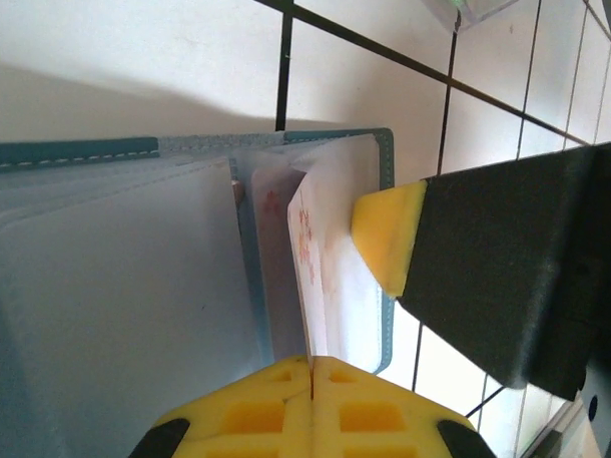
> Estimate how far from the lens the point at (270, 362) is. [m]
0.118
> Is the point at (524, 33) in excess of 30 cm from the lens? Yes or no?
No.
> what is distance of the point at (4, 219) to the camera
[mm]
72
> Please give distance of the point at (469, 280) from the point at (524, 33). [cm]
20.9
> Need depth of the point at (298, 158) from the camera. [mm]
124
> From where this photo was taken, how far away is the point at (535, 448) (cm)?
40.9
